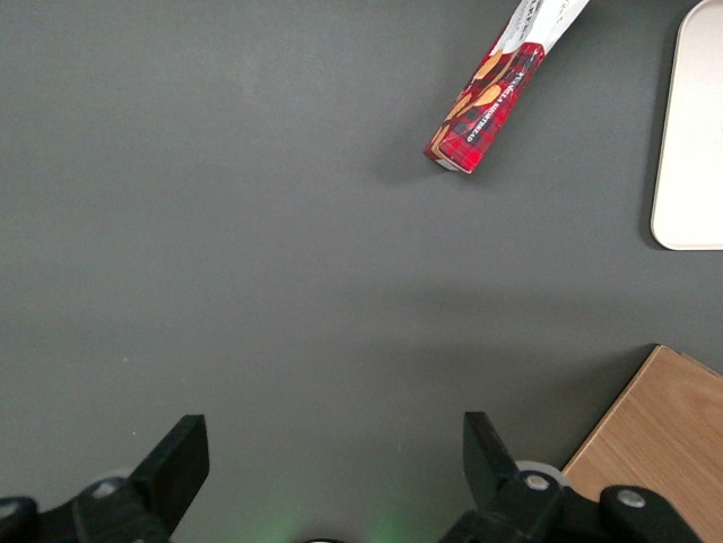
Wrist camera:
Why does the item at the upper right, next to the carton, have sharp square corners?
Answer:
It doesn't; its visible corner is rounded.
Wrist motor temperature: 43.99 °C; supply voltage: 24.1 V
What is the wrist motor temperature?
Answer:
The wrist motor temperature is 43.99 °C.
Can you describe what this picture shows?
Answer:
A black gripper is over a gray surface holding a red and white tartan-patterned carton, a pale tray-like item and a wooden object, the last two partly out of view.
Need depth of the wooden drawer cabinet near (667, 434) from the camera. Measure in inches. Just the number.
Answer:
18.6
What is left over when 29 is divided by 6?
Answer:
A remainder of 5
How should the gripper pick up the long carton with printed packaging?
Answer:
Grip it gently across its narrow sides so the cardboard isn't crushed.
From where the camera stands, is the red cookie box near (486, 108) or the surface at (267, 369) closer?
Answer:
red cookie box near (486, 108)
